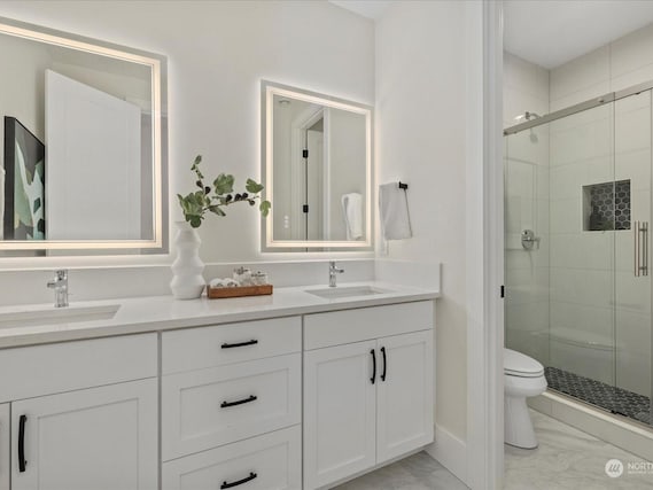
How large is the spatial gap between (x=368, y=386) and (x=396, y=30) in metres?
1.99

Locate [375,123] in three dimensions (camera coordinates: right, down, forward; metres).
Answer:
(0.33, -0.80, 2.24)

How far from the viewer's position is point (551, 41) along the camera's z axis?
243cm

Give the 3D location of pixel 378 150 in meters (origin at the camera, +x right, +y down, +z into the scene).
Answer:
(0.34, -0.62, 2.22)

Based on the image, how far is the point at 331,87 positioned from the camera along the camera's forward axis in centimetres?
211

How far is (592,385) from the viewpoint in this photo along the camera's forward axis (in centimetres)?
226

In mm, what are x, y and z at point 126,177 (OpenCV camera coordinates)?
(-918, -312, 1565)

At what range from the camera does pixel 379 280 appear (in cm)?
214

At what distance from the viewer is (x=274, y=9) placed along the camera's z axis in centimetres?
192

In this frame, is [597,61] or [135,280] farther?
[597,61]

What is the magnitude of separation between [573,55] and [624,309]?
6.22 feet

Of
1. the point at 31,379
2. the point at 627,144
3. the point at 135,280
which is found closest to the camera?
the point at 31,379

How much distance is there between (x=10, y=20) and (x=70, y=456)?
1644mm

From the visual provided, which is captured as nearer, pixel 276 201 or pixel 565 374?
pixel 276 201

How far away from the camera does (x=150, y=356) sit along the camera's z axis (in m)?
1.06

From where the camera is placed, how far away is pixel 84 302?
4.63 ft

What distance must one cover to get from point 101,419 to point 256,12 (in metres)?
2.01

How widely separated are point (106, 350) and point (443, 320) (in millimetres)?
1419

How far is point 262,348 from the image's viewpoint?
124 cm

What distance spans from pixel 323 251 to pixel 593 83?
2.41m

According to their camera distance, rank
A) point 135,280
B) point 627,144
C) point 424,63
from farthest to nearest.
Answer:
point 627,144 > point 424,63 > point 135,280

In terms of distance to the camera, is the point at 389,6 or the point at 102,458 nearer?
the point at 102,458

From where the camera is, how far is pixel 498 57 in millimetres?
1463
